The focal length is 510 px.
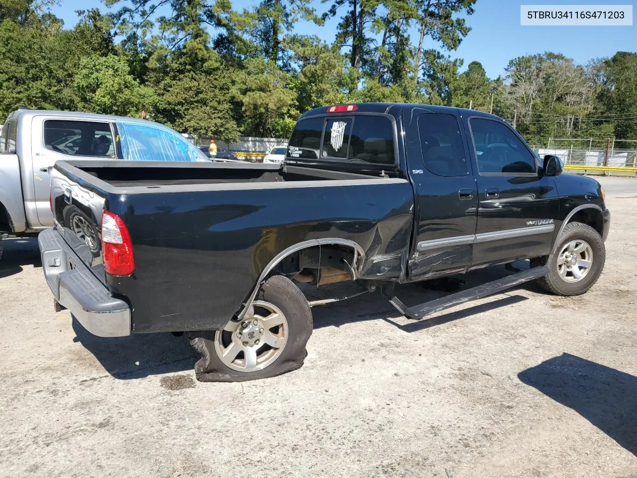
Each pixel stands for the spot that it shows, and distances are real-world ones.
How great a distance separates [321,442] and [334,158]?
9.05 feet

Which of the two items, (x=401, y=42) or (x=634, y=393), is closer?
(x=634, y=393)

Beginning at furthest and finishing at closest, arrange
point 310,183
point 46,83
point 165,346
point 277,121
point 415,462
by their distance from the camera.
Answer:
point 277,121 → point 46,83 → point 165,346 → point 310,183 → point 415,462

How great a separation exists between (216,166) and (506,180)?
280 cm

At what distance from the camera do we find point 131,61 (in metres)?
35.5

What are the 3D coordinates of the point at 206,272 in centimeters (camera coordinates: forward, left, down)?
(307, 67, 20)

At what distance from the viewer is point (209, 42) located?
3416cm

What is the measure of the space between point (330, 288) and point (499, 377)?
230 cm

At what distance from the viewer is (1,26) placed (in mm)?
33969

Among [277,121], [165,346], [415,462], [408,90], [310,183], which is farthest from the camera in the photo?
[408,90]

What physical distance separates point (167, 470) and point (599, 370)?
3.25m

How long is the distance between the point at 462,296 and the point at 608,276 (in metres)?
3.37

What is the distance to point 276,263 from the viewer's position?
3.33 meters

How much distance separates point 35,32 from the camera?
36.4 m

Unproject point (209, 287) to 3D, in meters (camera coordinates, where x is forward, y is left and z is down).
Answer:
(3.11, 0.66, 0.30)

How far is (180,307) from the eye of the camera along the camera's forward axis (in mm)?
3057

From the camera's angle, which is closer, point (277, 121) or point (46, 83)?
point (46, 83)

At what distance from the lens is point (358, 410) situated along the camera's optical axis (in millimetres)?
3293

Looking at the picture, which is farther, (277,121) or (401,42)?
(401,42)

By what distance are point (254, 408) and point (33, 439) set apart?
126 cm

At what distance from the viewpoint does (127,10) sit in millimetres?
34781

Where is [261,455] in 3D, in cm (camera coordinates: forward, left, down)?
(280, 32, 119)

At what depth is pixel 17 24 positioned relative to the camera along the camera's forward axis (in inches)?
1613
